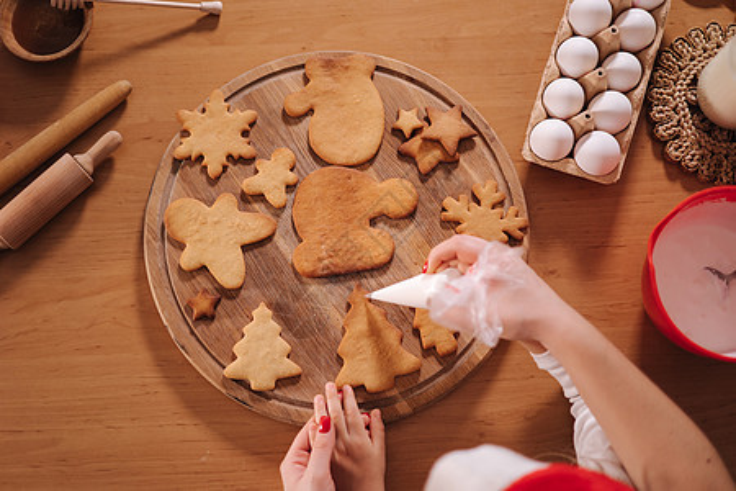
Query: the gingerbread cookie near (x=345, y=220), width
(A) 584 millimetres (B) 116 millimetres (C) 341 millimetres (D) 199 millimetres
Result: B
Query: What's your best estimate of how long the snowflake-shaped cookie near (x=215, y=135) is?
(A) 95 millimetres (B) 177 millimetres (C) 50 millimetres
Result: A
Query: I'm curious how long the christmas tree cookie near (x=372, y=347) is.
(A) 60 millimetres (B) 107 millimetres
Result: B
